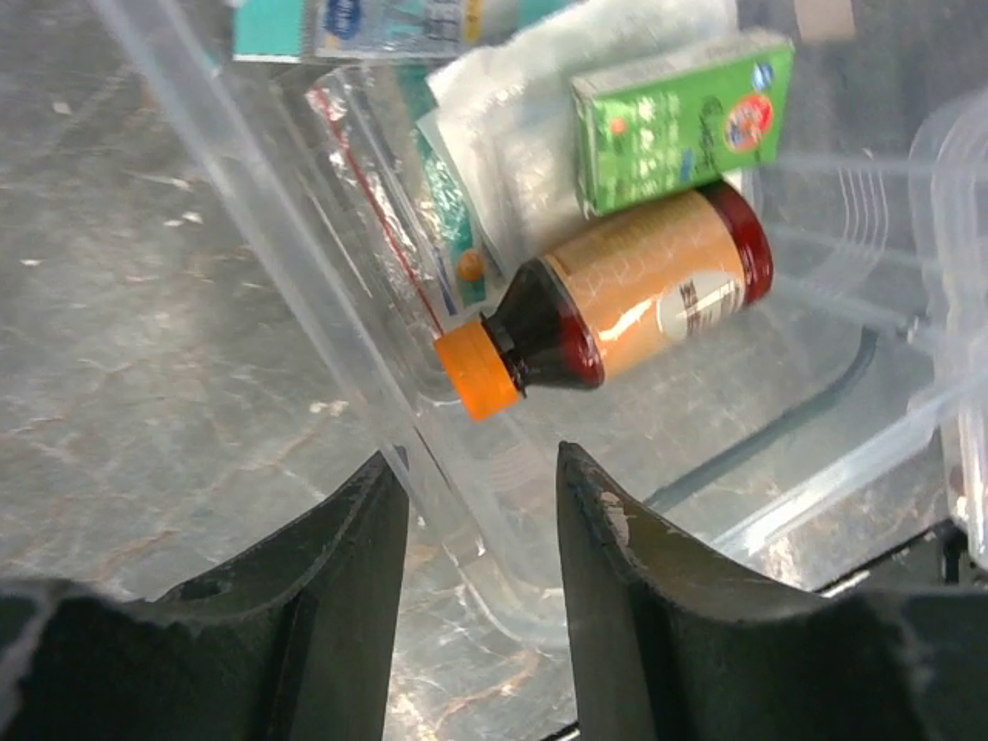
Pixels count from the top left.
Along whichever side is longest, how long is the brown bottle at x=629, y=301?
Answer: about 9.5 centimeters
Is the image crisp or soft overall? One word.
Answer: Soft
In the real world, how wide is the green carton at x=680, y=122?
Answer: about 3.5 centimeters
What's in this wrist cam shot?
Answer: A gripper is over a clear plastic bin holding a dark bottle with an orange cap, a small green box and some packets, on a grey marbled surface.
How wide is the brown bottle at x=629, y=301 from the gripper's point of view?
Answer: about 3.9 centimeters
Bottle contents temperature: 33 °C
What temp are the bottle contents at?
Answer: The bottle contents are at 33 °C.
